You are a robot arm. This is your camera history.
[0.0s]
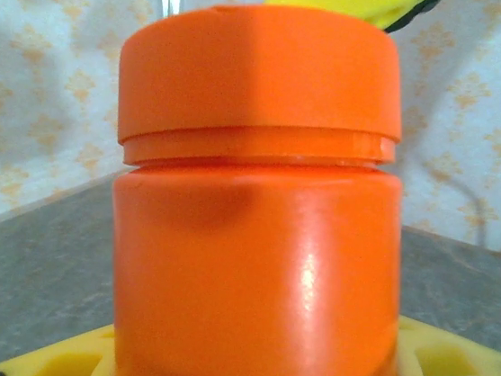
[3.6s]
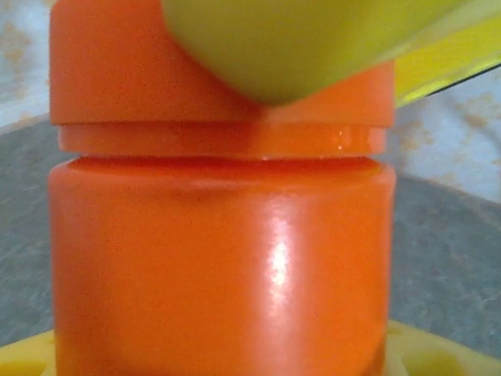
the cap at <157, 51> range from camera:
0.048 m
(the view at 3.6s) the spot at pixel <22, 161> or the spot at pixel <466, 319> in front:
the spot at pixel <466, 319>
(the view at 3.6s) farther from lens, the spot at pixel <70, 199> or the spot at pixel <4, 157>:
the spot at pixel <4, 157>
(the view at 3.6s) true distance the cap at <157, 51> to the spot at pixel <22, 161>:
0.481 m
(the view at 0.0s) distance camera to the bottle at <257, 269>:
0.050 m
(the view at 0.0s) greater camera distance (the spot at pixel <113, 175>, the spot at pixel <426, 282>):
the spot at pixel <113, 175>
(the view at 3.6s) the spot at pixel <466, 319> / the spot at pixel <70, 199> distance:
0.383 m
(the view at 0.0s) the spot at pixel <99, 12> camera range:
0.596 m
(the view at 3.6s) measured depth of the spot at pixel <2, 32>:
0.496 m
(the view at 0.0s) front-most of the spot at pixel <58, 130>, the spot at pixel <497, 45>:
the spot at pixel <497, 45>
